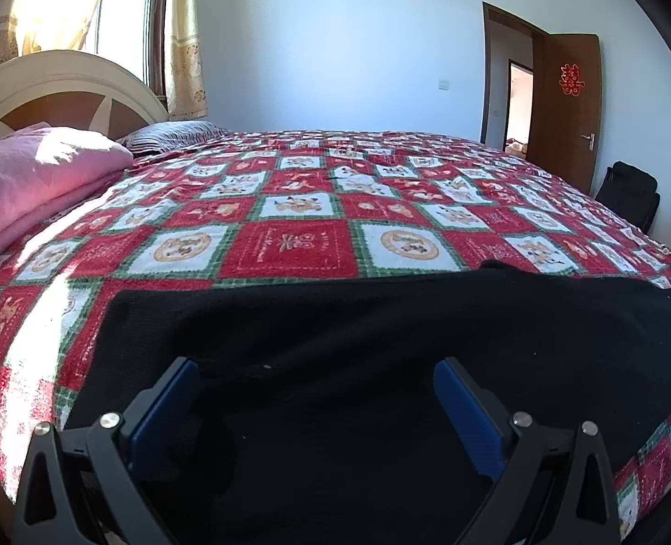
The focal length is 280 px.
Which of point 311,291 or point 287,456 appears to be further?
point 311,291

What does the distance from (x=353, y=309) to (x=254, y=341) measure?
0.05 m

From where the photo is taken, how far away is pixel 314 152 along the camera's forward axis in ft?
1.99

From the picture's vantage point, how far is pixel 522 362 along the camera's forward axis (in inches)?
4.79

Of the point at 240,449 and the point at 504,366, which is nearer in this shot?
the point at 240,449

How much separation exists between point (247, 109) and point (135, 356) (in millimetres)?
2379

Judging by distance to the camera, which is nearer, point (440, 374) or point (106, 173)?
point (440, 374)

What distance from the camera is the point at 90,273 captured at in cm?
17.4

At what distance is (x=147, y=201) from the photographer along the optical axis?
333mm

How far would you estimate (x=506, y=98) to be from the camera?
320.4cm

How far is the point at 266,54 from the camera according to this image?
1708 mm

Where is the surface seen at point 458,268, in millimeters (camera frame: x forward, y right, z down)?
(213, 99, -4)

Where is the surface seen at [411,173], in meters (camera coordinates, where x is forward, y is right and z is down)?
(0.517, 0.151, -0.193)

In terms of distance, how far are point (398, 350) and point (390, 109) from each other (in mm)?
2430

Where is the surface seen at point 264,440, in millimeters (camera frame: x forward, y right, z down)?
(92, -26, 64)

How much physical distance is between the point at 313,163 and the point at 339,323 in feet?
1.46

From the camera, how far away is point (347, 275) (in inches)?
7.41

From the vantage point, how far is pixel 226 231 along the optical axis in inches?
9.39

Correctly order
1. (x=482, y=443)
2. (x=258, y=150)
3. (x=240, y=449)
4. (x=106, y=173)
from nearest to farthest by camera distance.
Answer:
(x=482, y=443)
(x=240, y=449)
(x=106, y=173)
(x=258, y=150)

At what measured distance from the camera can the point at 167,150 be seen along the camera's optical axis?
828mm

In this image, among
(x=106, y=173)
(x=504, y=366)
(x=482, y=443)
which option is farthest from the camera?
(x=106, y=173)

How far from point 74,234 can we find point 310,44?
2.29m

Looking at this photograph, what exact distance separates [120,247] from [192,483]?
22.9cm
